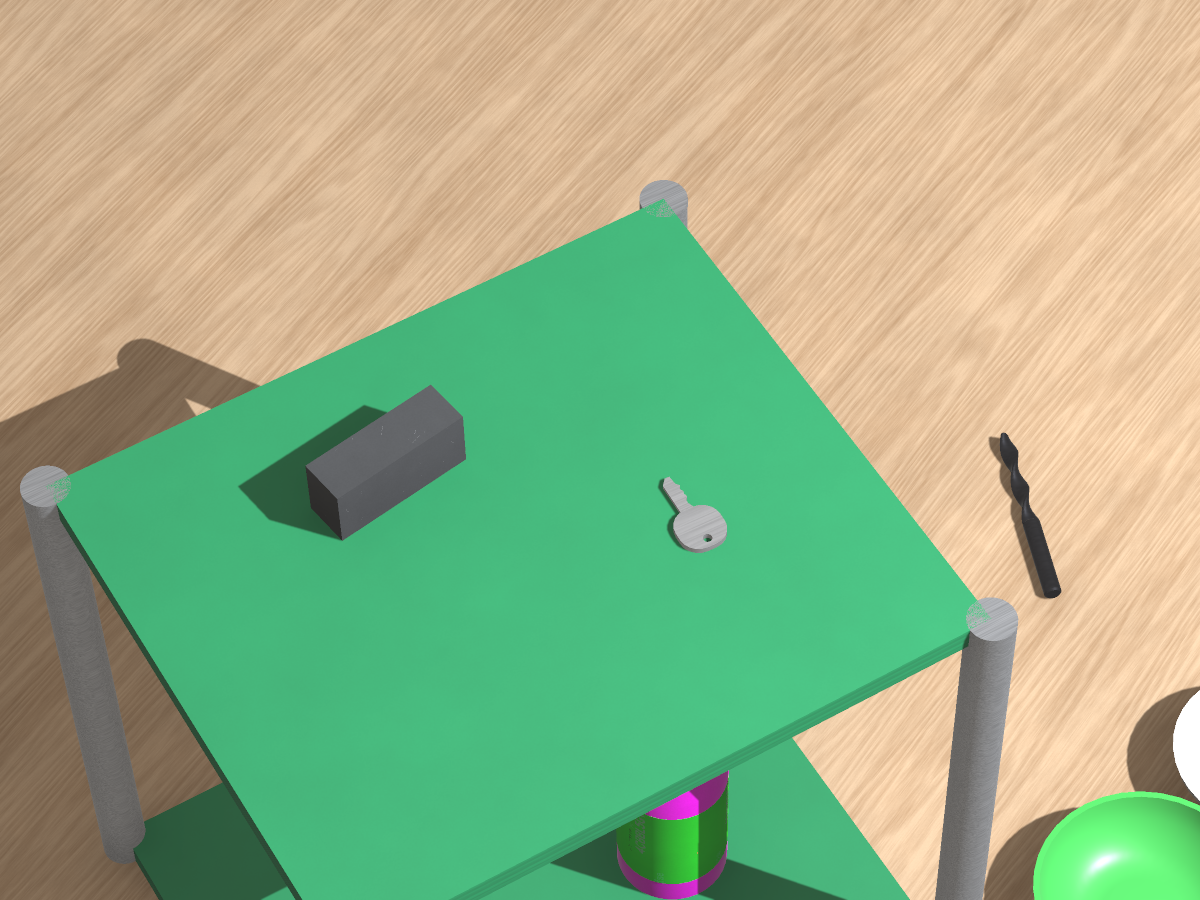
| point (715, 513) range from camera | 1.65 m |
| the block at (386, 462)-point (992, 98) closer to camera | the block at (386, 462) |
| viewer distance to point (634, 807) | 1.57 m |
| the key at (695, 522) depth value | 1.64 m |
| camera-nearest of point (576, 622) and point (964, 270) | point (576, 622) |
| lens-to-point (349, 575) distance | 1.63 m |
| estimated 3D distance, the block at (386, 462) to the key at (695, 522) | 0.13 m |
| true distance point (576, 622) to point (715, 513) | 0.08 m |
